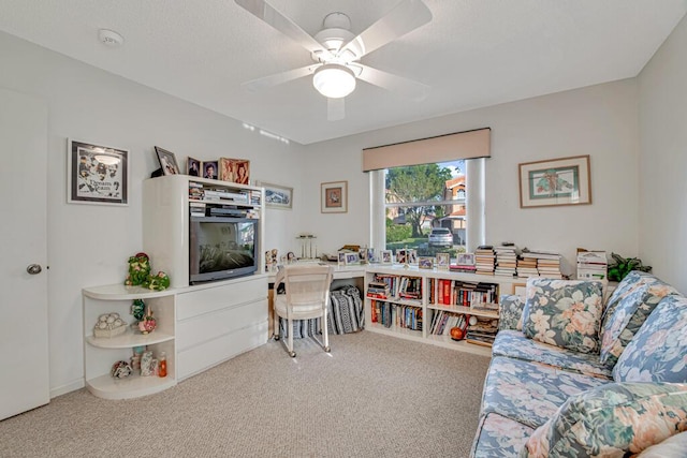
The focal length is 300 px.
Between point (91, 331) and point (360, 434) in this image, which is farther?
point (91, 331)

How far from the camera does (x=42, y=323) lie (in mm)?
2016

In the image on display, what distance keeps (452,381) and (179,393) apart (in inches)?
80.6

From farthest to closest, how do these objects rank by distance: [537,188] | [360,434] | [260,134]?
[260,134] → [537,188] → [360,434]

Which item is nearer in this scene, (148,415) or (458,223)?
(148,415)

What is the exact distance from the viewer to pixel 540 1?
1631mm

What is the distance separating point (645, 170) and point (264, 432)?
3.32 metres

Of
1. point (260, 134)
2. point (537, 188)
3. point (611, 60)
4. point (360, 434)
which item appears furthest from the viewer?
point (260, 134)

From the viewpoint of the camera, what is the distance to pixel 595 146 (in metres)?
2.62

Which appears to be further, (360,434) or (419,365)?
(419,365)

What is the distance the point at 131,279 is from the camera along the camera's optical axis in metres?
2.41

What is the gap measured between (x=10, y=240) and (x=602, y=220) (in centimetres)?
446

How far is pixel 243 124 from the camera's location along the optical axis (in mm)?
3510

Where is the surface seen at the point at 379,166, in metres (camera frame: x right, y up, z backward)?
(0.45, 0.79, -3.75)

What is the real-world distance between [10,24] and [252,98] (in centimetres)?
157

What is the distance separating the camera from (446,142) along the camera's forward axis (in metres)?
3.29

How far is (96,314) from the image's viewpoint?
2334mm

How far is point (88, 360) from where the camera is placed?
228cm

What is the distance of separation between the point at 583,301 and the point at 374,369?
158 centimetres

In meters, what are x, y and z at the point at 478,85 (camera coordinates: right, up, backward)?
(1.19, 1.27, -2.62)

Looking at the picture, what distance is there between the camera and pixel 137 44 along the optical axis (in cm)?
201

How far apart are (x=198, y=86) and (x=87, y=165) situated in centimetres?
108

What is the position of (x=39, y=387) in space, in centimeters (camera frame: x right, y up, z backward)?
(-204, -106, -199)
